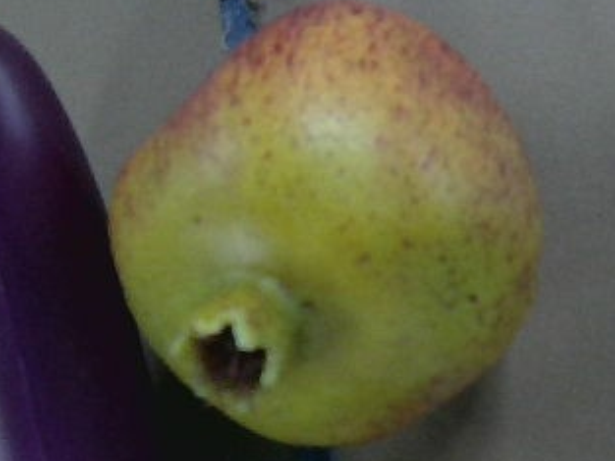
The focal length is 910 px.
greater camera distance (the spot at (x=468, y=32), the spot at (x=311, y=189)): the spot at (x=468, y=32)
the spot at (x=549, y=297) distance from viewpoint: 20.4 cm
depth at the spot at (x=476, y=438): 20.7 cm
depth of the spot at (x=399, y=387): 14.6 cm
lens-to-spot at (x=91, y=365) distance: 18.2 cm
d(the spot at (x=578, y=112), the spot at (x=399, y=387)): 9.0 cm
